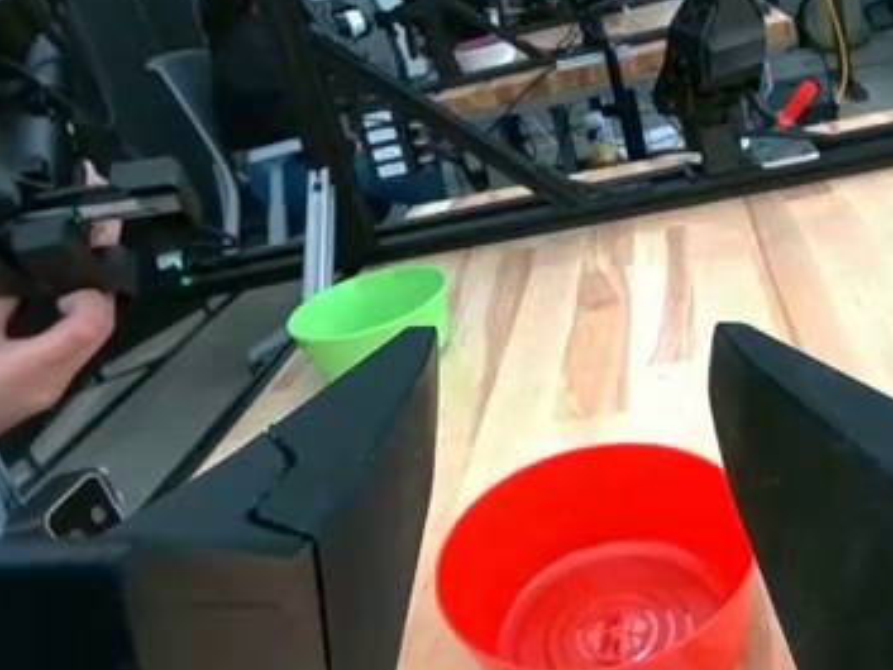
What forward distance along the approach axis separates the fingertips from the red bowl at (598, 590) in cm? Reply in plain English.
Ignoring sideways offset, the red bowl at (598, 590) is ahead of the fingertips along the tool axis by 17.1 centimetres.
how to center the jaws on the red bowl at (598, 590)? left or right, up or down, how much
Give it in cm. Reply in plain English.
Depth aside, aligning with the red bowl at (598, 590) needs a move of 2.3 centimetres right and 20.2 centimetres down.
